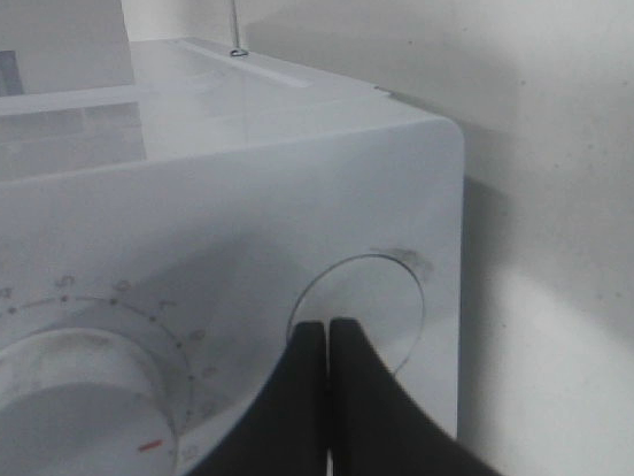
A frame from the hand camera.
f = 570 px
The vector from the surface at (118, 215) to the round button located at (378, 293) has a length of 5.9 centimetres.
In this photo, of the surface at (589, 273) and the surface at (75, 415), the more distant one is the surface at (589, 273).
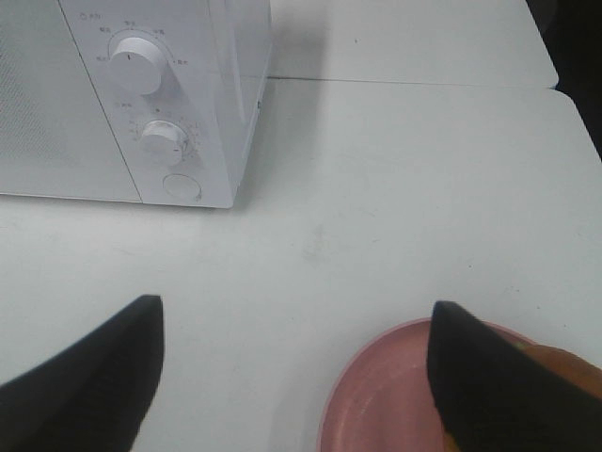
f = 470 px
The vector from the pink plate located at (376, 406) to the surface at (204, 414) has a length of 12.9 centimetres.
In this photo, of the surface at (108, 376) and the surface at (149, 130), the more distant one is the surface at (149, 130).
